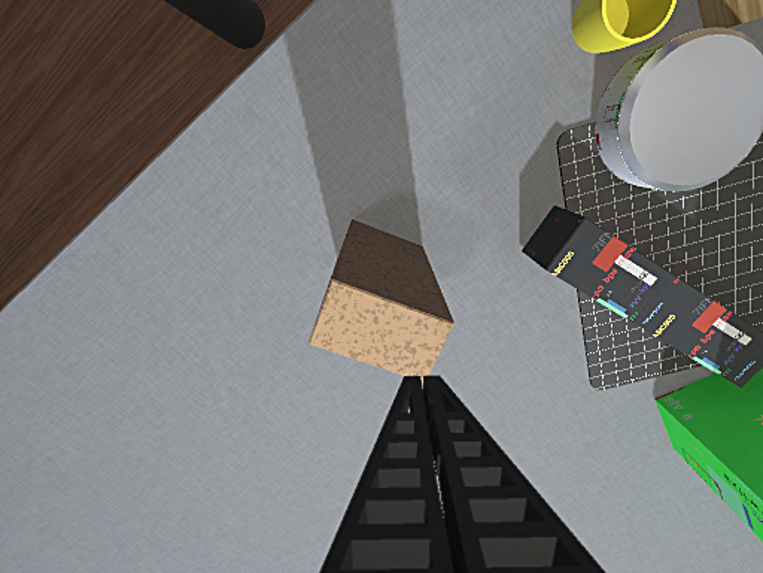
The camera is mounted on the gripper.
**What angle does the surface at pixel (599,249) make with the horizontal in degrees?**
0°

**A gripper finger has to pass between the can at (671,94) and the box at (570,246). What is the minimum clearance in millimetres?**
35 mm

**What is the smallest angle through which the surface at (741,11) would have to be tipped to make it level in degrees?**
90°

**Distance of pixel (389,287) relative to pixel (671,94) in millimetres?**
192 mm

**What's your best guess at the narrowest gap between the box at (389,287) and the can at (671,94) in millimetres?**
127 mm

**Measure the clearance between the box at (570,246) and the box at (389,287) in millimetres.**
69 mm

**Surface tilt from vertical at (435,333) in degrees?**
90°

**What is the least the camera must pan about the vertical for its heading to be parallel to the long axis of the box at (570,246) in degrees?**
59°

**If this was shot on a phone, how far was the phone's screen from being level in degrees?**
20°

